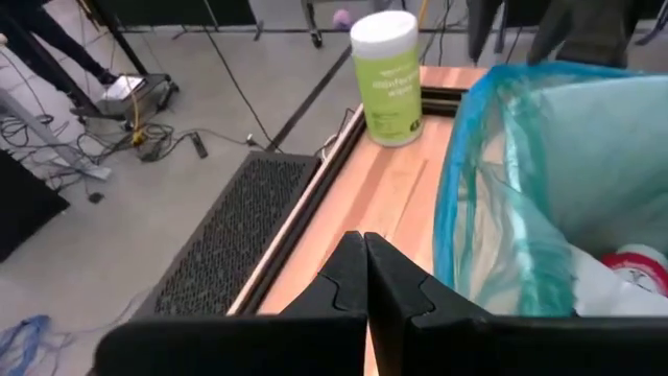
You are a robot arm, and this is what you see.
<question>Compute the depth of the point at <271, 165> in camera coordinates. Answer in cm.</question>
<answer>100.6 centimeters</answer>
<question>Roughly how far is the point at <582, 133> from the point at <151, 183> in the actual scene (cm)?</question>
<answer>221.9 centimeters</answer>
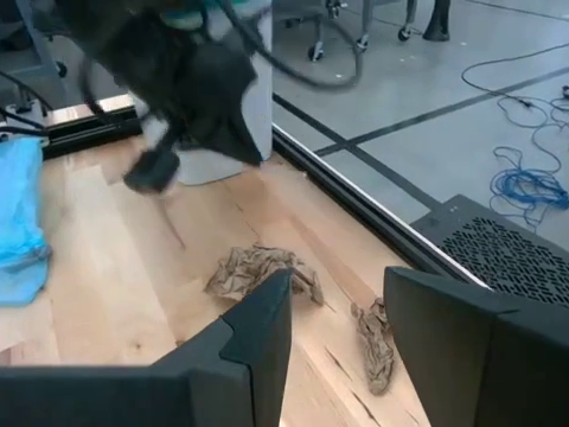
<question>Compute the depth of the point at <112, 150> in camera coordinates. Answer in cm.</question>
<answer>59.6 centimeters</answer>
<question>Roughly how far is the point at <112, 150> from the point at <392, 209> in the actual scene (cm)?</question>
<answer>129.3 centimeters</answer>
